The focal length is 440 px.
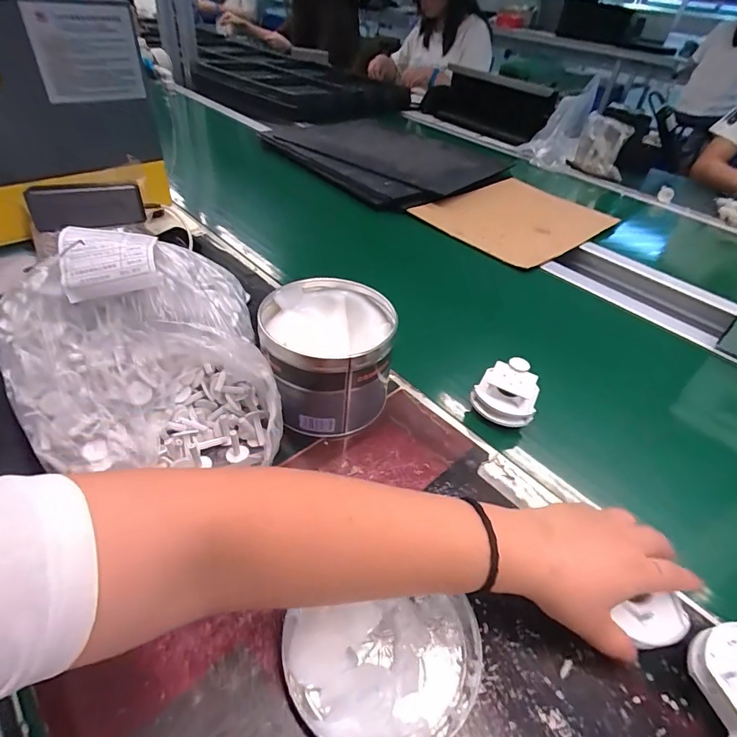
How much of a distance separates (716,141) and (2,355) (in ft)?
5.731

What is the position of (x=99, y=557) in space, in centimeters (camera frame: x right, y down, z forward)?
(-12.0, 8.4, 19.7)

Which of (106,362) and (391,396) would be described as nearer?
(106,362)

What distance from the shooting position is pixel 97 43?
0.573m

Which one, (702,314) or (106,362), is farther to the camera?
(702,314)

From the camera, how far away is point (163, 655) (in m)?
0.287

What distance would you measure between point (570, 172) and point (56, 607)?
1393 mm

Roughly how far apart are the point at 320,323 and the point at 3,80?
543 mm

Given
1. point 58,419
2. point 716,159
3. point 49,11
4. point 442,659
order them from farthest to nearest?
point 716,159 → point 49,11 → point 58,419 → point 442,659

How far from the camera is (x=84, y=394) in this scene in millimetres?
357

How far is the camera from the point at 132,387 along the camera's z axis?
1.238 feet

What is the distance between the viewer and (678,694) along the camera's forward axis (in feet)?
0.968

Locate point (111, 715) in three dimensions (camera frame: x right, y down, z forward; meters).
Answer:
(-0.152, 0.205, 0.262)

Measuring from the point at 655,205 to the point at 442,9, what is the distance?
4.408 ft

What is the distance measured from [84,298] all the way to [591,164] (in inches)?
51.50

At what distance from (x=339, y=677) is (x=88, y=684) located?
15.5cm

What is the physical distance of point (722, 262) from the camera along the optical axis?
4.803 ft

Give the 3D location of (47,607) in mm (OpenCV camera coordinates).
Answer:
(-130, 97, 179)

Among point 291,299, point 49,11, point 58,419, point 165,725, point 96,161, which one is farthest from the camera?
point 96,161

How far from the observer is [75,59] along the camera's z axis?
22.52 inches

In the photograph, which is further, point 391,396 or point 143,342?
point 391,396

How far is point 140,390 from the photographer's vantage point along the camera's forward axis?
1.245 feet

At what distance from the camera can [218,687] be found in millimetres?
276
